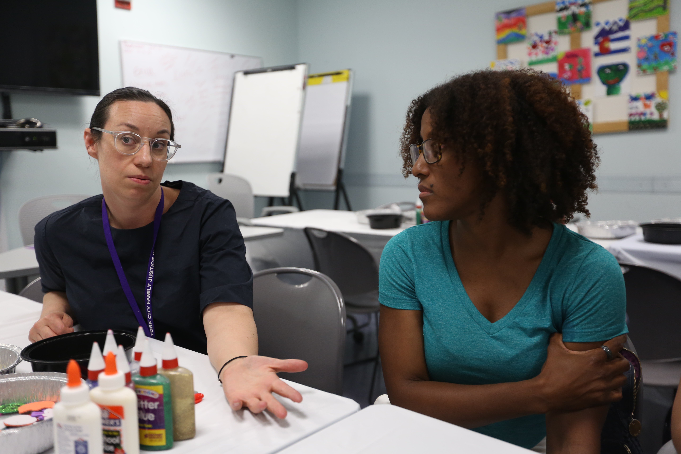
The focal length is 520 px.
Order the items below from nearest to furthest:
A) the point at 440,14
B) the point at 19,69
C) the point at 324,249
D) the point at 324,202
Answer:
the point at 324,249 < the point at 19,69 < the point at 440,14 < the point at 324,202

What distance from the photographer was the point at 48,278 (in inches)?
55.5

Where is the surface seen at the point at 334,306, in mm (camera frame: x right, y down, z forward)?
(-17, 210, 1375)

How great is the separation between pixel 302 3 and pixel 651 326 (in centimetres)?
527

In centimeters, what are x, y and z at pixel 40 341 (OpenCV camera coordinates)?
(-56, 22, 97)

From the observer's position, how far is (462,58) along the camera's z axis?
15.3 ft

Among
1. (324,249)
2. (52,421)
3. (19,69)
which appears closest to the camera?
(52,421)

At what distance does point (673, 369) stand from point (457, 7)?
3.84 meters

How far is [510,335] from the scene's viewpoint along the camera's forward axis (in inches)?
41.1

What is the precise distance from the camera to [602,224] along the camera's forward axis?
8.45 feet

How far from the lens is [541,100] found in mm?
1038

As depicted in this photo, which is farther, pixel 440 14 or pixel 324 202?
pixel 324 202

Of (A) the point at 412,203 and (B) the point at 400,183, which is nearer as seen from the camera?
(A) the point at 412,203

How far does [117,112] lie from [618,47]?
3.87m

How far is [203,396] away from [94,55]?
397 centimetres

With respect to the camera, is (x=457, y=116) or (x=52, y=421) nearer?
(x=52, y=421)

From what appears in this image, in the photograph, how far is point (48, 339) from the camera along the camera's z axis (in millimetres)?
980

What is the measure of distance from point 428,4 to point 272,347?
14.1ft

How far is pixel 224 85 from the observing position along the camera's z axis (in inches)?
207

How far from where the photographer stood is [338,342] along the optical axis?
1332 mm

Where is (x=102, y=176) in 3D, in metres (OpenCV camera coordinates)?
(-0.61, -0.13, 1.32)

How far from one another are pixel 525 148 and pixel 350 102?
4327 millimetres

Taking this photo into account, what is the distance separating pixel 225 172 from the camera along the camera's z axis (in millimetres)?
5195
